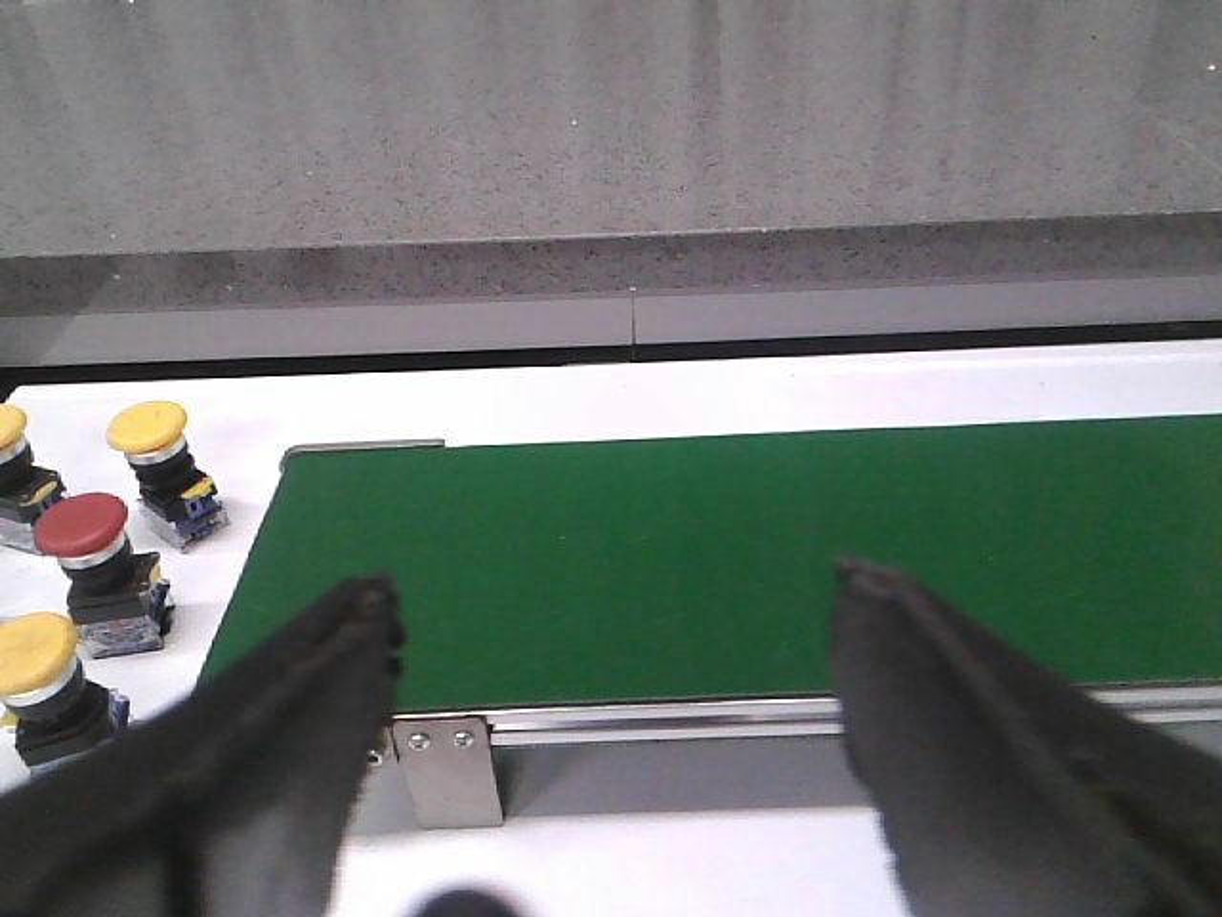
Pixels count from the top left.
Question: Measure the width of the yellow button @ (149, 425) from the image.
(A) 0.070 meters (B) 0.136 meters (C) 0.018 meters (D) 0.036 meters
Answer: D

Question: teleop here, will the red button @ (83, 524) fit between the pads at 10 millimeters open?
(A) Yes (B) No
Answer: B

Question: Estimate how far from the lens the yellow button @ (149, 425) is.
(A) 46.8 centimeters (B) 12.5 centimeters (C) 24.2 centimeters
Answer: A

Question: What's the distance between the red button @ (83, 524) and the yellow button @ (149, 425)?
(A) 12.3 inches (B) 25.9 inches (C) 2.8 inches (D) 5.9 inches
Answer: C

